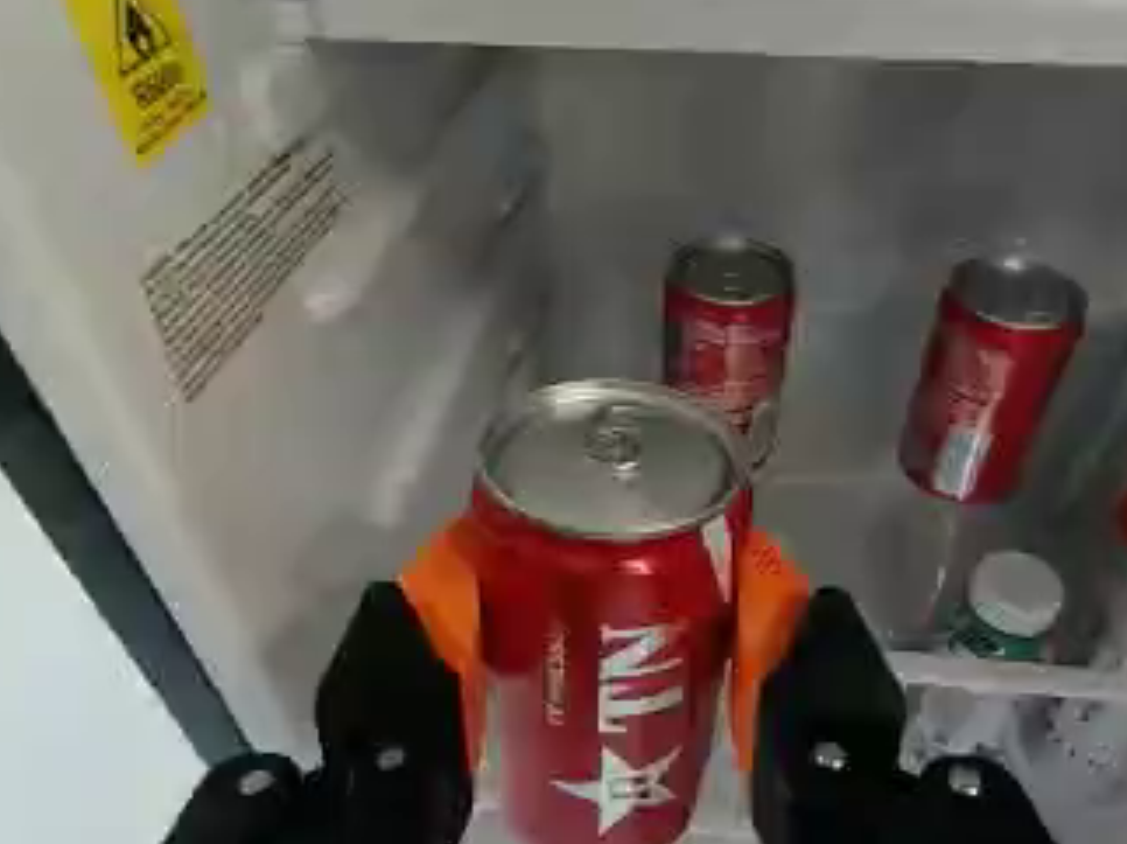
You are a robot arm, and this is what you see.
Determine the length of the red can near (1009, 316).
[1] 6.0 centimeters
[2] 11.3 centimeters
[2]
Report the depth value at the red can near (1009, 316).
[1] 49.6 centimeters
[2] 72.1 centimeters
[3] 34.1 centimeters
[3]
